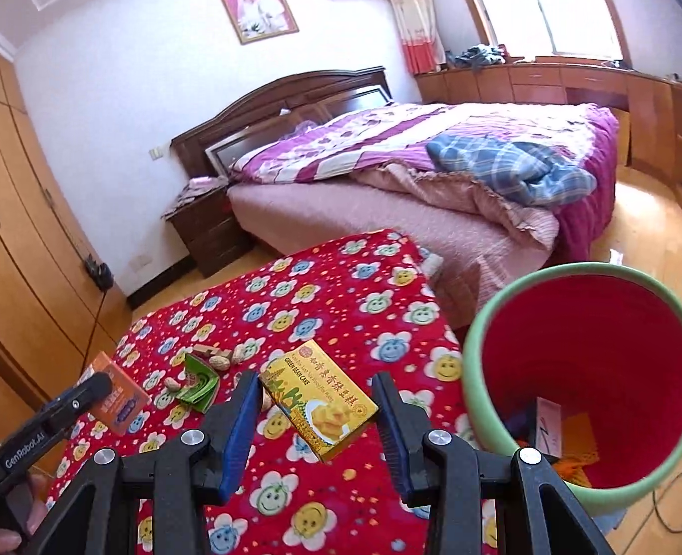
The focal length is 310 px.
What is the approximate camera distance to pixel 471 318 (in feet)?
1.90

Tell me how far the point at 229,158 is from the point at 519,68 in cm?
257.2

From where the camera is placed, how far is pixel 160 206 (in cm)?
198.7

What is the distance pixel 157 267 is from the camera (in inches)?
82.56

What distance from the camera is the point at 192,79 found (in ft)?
5.91

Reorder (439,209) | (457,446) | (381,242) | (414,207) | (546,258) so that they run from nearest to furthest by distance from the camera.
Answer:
(457,446)
(381,242)
(546,258)
(439,209)
(414,207)

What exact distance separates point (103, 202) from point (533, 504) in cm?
249.7

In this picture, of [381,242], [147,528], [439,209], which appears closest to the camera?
[147,528]

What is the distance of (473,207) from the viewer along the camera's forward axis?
1.985 ft

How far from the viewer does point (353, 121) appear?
6.979 feet

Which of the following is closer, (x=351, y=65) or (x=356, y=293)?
(x=356, y=293)

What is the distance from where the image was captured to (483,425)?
0.18m

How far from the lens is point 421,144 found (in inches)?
44.79

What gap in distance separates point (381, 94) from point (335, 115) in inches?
24.85

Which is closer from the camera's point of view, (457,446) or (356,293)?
(457,446)

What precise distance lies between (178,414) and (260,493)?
0.507 ft

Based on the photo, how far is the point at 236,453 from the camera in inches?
2.72

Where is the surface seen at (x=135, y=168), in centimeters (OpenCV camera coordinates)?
(-146.8, -82.7, 178.8)

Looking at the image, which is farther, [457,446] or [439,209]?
[439,209]

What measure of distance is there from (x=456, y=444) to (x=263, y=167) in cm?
190.2

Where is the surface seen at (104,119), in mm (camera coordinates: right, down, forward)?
(-1666, -1195, 1528)

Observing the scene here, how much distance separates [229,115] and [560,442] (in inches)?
99.77

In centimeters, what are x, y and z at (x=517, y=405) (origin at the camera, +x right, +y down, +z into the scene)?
(24.5, 16.8, 34.8)
